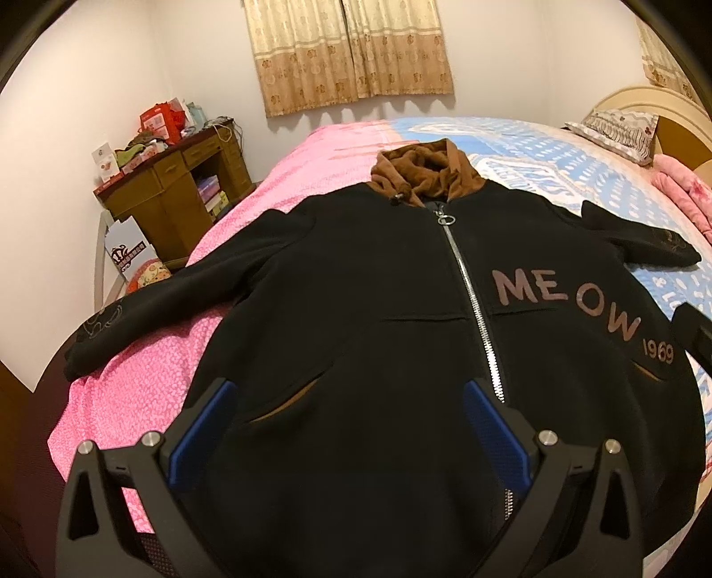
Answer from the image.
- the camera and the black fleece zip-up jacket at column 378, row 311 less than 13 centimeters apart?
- No
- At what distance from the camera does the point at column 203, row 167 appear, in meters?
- Approx. 1.655 meters
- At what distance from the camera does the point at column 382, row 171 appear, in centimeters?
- Approx. 43.7 centimeters
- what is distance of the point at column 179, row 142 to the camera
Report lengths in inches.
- Approx. 50.1 inches
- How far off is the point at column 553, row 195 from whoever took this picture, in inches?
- Approx. 14.8 inches
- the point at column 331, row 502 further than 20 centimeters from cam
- No
